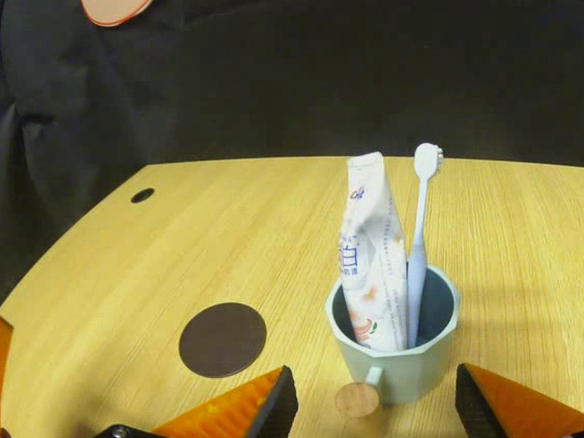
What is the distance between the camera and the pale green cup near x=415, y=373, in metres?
Looks like 0.165m.
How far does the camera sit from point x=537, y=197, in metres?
I'd say 0.360m.
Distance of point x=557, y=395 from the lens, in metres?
0.158m from the camera.
